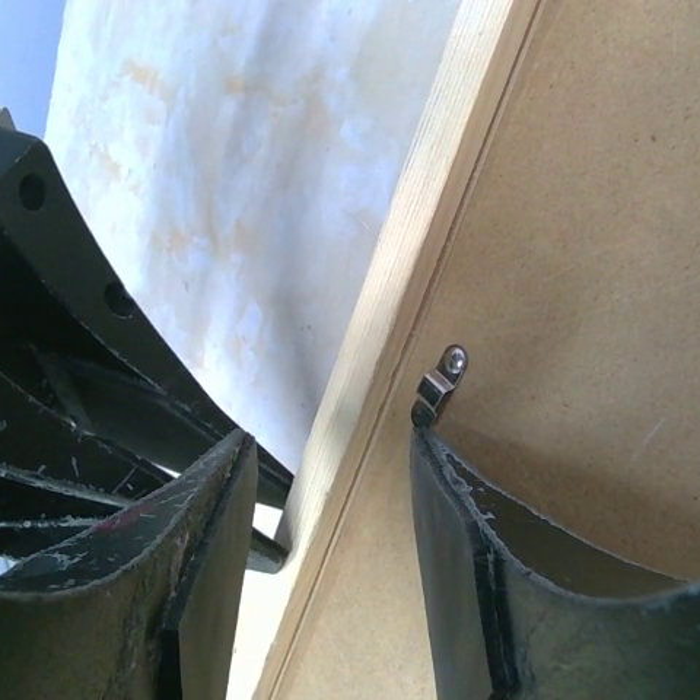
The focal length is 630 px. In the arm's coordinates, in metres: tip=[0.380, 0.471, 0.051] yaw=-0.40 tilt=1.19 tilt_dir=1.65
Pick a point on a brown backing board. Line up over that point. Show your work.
Brown backing board: at (699, 292)
Going straight down, the gripper lands at: (391, 439)
Error right in the picture ≈ 0.075 m
Error up in the picture ≈ 0.027 m
Picture right, in the arm's axes = (cos(yaw), sin(yaw)) = (cos(-0.40), sin(-0.40)) = (0.921, -0.389)
Picture up, in the arm's axes = (-sin(yaw), cos(yaw)) = (0.389, 0.921)
Move = error right × picture right + error up × picture up = 0.075 × (0.921, -0.389) + 0.027 × (0.389, 0.921) = (0.080, -0.004) m
Goal = tip + move = (0.380, 0.471) + (0.080, -0.004) = (0.460, 0.467) m
Distance to move = √(0.080² + (-0.004)²) = 0.080 m
Lined up already (within 0.02 m)? 0.080 ≥ 0.02, so no
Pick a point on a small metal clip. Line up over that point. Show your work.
Small metal clip: at (438, 385)
Going straight down, the gripper lands at: (391, 439)
Error right in the picture ≈ 0.017 m
Error up in the picture ≈ 0.013 m
Picture right, in the arm's axes = (cos(yaw), sin(yaw)) = (cos(-0.40), sin(-0.40)) = (0.921, -0.389)
Picture up, in the arm's axes = (-sin(yaw), cos(yaw)) = (0.389, 0.921)
Move = error right × picture right + error up × picture up = 0.017 × (0.921, -0.389) + 0.013 × (0.389, 0.921) = (0.021, 0.005) m
Goal = tip + move = (0.380, 0.471) + (0.021, 0.005) = (0.401, 0.476) m
Distance to move = √(0.021² + 0.005²) = 0.022 m
Lined up already (within 0.02 m)? 0.022 ≥ 0.02, so no
